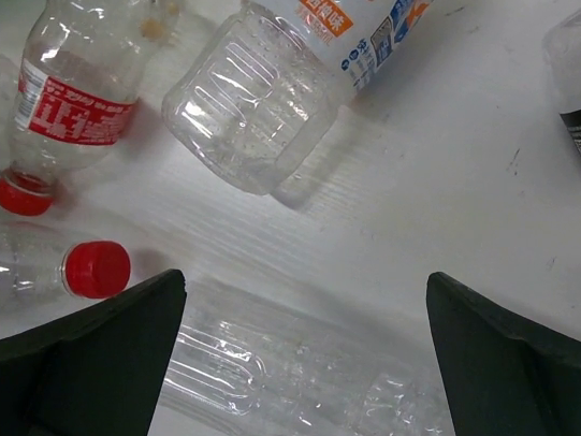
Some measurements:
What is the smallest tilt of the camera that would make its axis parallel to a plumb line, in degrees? 16°
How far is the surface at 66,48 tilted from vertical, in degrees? 45°
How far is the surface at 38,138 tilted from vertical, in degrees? 43°
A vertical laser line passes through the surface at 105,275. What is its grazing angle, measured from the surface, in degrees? 8°
